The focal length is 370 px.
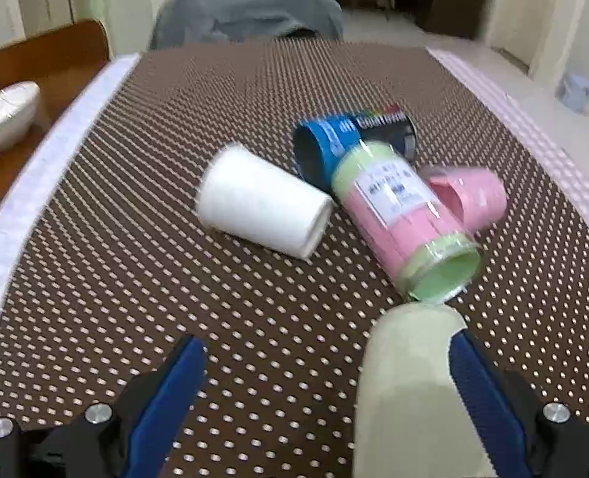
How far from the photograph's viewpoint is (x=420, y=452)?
0.424ft

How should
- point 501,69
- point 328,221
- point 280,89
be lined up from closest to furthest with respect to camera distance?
point 328,221 < point 280,89 < point 501,69

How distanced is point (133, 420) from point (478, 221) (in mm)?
284

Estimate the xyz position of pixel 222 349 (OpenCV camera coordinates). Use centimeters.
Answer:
(-4.9, 7.4, 24.0)

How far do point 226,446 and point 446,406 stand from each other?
0.424 feet

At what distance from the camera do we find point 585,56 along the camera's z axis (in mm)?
2105

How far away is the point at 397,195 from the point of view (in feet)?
0.837

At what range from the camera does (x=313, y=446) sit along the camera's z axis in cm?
19.4

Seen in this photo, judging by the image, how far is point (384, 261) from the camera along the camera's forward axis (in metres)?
0.255

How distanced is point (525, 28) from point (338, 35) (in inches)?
132.51

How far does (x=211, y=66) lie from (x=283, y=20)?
386 millimetres

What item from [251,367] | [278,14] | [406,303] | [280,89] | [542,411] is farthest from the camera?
[278,14]

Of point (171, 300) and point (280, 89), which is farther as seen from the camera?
point (280, 89)

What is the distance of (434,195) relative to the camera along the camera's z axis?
0.836 ft

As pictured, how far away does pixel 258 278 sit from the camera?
0.283m

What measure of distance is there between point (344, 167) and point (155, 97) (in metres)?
0.362

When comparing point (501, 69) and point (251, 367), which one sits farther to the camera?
point (501, 69)

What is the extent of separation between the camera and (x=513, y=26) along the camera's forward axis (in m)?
2.997

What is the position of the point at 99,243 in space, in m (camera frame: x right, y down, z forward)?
(-0.178, 0.004, 0.306)

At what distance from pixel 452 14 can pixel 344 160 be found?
392.7 centimetres

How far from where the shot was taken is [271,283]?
0.281 meters

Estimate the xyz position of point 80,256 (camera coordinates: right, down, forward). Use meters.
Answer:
(-0.192, 0.015, 0.295)

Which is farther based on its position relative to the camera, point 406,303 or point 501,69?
point 501,69
